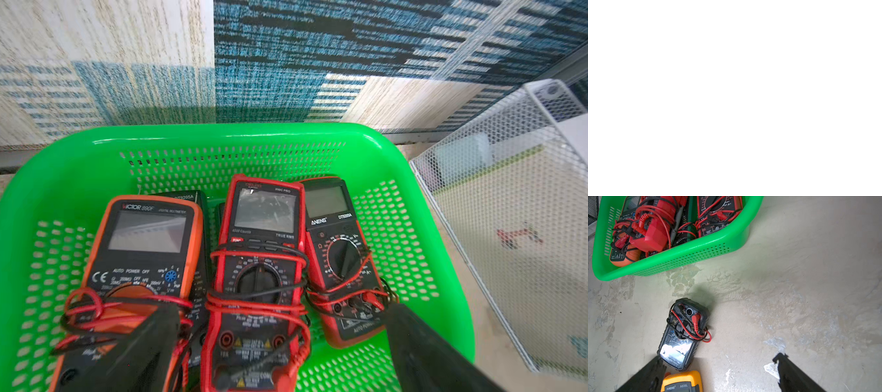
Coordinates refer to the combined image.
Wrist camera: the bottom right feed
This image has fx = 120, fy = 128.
how much left or right till im lined up with the yellow multimeter at (683,386)
Report lengths in millimeters. Reply in plain English.
=> 66 mm left to line up with the yellow multimeter at (683,386).
how much left or right till im lined up with the small black multimeter at (683,333)
Report lengths in millimeters. Reply in plain English.
=> 67 mm left to line up with the small black multimeter at (683,333).
How far forward, along the gripper's axis, is the small black multimeter at (683,333) from the tips of the jaws? Report lengths in millimeters. Reply in plain English.
=> Looks like 101 mm.
How far is the yellow multimeter at (683,386) beyond where the jaws currently end, along the gripper axis? Report lengths in millimeters. Reply in plain English.
=> Looks like 56 mm.
